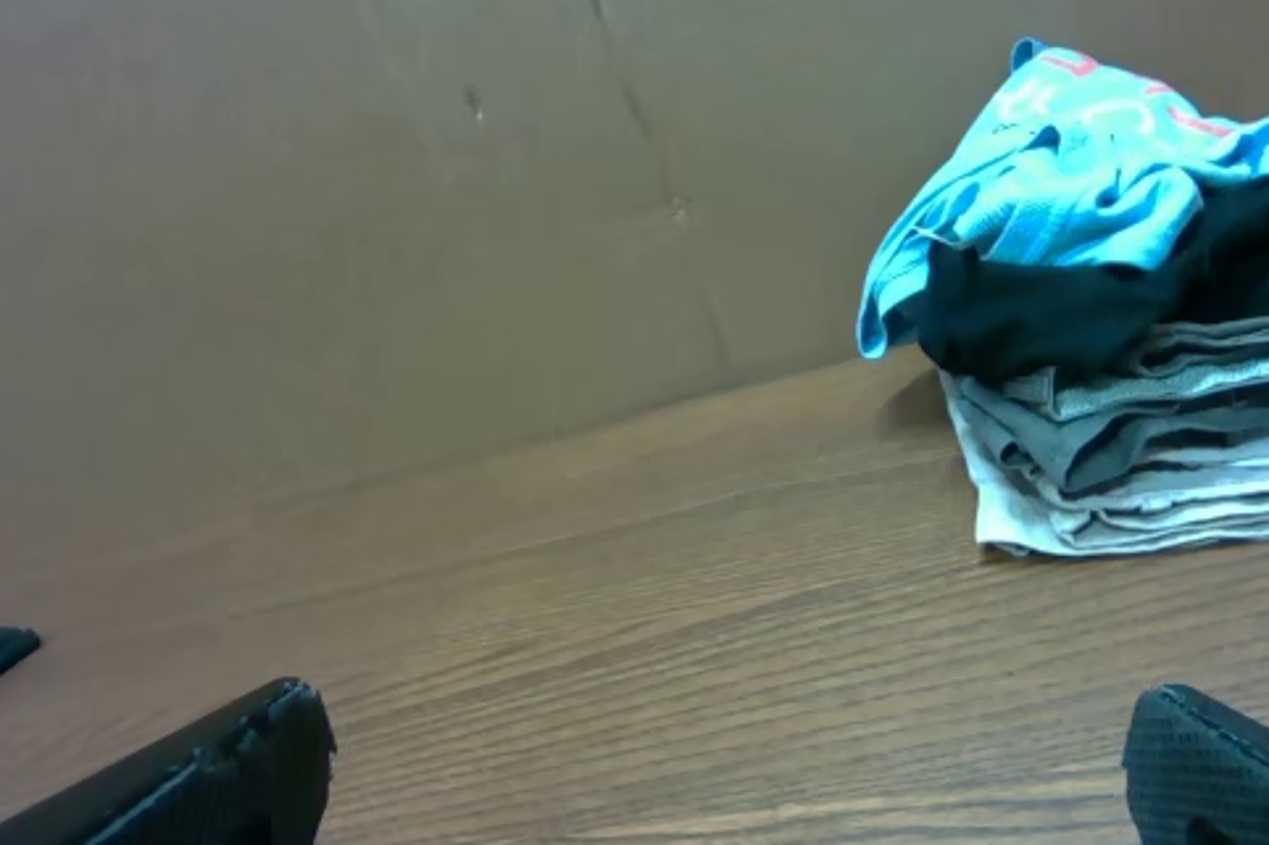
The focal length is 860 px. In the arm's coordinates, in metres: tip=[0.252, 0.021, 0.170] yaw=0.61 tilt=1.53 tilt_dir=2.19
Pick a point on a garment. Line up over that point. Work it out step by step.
Garment: at (1088, 156)
Where the gripper would land: below the picture
Gap right in the picture ~ 0.148 m
Gap up in the picture ~ 0.306 m
Picture right, in the arm's axes = (cos(yaw), sin(yaw)) = (cos(0.61), sin(0.61)) = (0.820, 0.573)
Picture up, in the arm's axes = (-sin(yaw), cos(yaw)) = (-0.573, 0.820)
Move = gap right * picture right + gap up * picture up = 0.148 * (0.820, 0.573) + 0.306 * (-0.573, 0.820) = (-0.054, 0.336) m
Goal = tip + move = (0.252, 0.021) + (-0.054, 0.336) = (0.198, 0.357) m
Distance to move = sqrt((-0.054)**2 + 0.336**2) = 0.340 m
Already lined up (within 0.02 m)? 0.340 >= 0.02, so no
